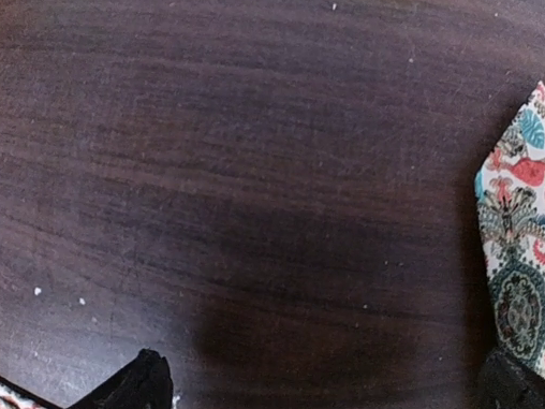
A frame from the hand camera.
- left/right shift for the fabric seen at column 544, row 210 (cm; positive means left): -8
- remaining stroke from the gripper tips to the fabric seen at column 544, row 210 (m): 0.04
